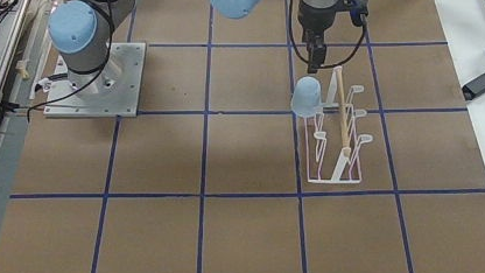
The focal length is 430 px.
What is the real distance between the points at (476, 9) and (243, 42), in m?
0.830
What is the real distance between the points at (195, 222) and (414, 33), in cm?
87.0
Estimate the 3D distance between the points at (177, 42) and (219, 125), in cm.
32.3
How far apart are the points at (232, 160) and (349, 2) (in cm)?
49.0
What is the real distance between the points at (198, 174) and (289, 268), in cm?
32.0
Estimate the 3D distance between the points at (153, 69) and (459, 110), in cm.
87.2
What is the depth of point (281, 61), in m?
1.275
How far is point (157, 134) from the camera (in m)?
1.150
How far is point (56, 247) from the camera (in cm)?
100.2
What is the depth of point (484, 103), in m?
1.288
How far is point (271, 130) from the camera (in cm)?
115.5
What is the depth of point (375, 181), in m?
1.077
